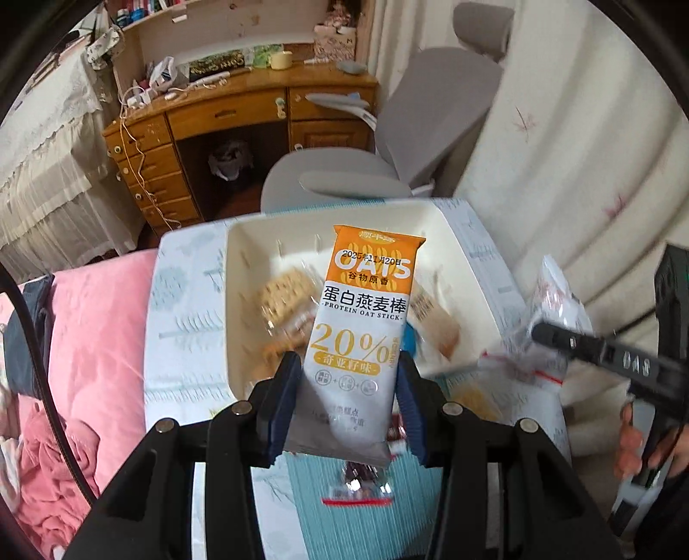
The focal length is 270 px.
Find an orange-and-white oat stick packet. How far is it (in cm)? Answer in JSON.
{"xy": [340, 418], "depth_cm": 9.6}
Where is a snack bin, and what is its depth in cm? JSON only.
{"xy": [264, 246], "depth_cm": 39.0}
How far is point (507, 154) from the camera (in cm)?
38.5
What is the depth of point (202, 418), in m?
0.287
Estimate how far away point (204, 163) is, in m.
1.167
